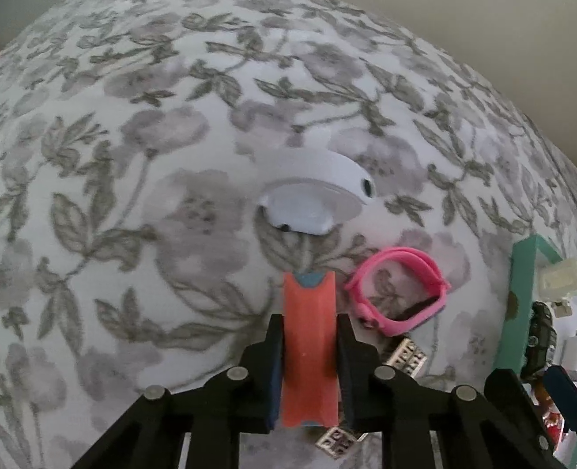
**Question:** What is the distance between the camera and the orange toy seen at x=309, y=343? Use mm. A rough figure will do. Format: JSON
**Answer:** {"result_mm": 104}

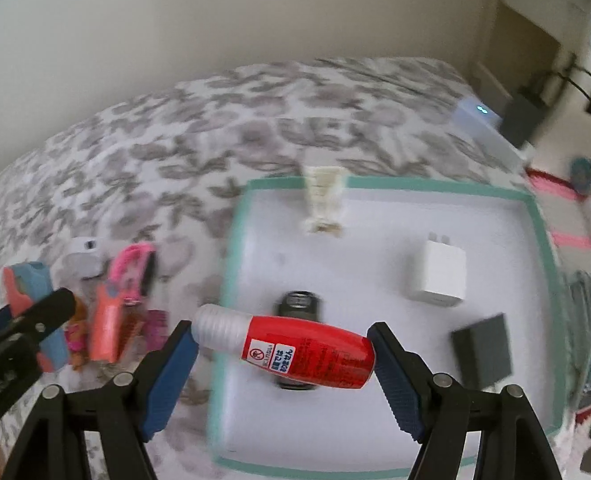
**Question:** What is the distance between the camera and the white charger seen at x=437, y=271? Use mm. A rough figure will do. Format: JSON
**Answer:** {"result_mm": 186}

